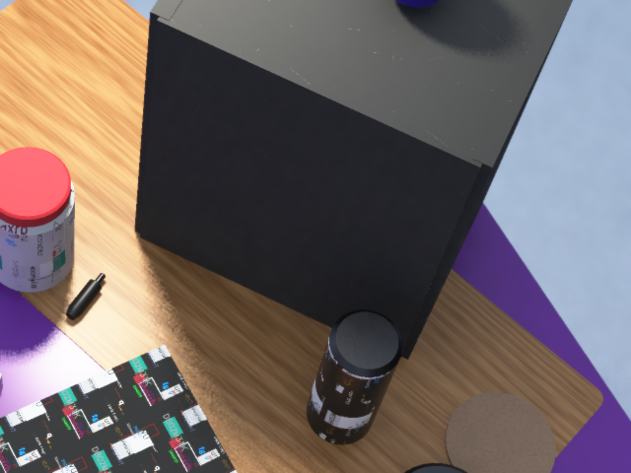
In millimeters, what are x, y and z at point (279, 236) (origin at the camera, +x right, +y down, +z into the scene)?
(-27, 0, 1176)

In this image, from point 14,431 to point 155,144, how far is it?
0.238 m

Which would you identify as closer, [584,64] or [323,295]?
[323,295]

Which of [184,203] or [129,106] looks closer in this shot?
[184,203]

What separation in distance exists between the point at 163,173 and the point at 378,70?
22.4cm

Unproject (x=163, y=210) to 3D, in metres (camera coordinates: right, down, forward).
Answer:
(-0.119, -0.020, 1.220)

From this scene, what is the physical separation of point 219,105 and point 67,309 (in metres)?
0.247

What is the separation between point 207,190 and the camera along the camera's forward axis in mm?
1168

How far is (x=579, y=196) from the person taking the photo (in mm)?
2315

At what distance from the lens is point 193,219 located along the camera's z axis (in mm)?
1211

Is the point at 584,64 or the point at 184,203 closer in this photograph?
the point at 184,203

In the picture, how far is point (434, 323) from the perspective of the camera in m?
1.270

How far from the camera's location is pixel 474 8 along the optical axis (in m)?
1.065

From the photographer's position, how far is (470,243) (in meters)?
1.314

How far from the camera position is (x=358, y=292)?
46.92 inches

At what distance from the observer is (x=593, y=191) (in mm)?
2322

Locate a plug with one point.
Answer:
(85,298)

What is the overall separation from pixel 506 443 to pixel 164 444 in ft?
0.879
